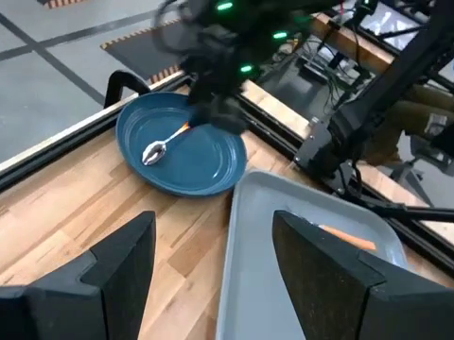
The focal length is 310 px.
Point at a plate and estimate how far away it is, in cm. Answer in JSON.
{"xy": [200, 169], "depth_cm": 57.9}
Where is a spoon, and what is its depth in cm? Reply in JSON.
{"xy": [153, 154], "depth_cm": 55.7}
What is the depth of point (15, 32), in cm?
206.8
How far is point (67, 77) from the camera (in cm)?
194.5
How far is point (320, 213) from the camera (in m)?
0.607
